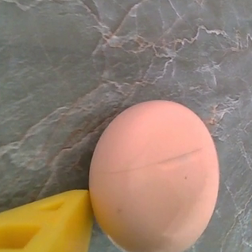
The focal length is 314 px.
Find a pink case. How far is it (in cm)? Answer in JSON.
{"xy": [154, 176], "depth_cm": 8.8}
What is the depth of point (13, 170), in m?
0.088
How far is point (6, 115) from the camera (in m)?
0.088
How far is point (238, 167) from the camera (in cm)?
14.6
